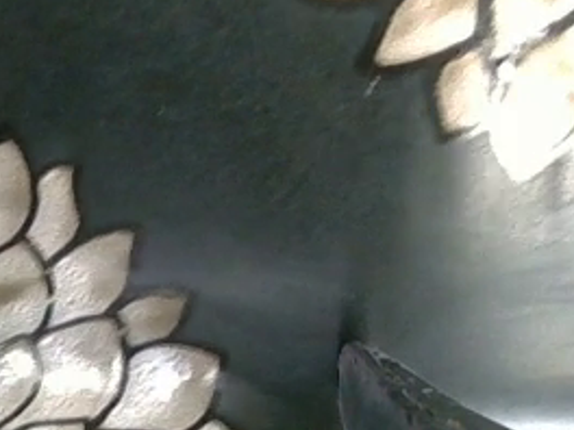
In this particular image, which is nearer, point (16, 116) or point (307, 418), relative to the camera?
point (16, 116)

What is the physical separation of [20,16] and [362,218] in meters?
0.063

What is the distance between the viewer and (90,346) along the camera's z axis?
15.3 centimetres

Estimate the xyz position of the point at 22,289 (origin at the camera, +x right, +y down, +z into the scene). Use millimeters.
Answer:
(-47, 13, 147)

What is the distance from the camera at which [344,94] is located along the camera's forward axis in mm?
133

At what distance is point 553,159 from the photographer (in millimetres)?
138

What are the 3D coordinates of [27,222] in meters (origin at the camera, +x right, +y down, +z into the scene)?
(-0.045, 0.001, 0.141)

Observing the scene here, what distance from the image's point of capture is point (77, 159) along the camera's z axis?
13.7 centimetres

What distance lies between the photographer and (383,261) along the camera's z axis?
146 millimetres

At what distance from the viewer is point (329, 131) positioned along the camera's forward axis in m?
0.135

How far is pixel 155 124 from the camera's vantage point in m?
0.134

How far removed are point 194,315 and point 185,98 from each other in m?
0.041

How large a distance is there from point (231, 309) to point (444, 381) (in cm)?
4.1

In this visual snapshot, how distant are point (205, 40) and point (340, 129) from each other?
2.5 centimetres

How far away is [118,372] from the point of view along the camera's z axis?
0.156 meters

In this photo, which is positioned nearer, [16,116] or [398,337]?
[16,116]

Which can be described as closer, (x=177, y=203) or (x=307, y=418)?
(x=177, y=203)

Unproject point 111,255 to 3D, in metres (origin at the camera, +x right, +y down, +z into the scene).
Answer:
(-0.031, 0.007, 0.145)

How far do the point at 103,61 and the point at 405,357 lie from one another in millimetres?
74

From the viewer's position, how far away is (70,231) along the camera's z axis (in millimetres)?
142
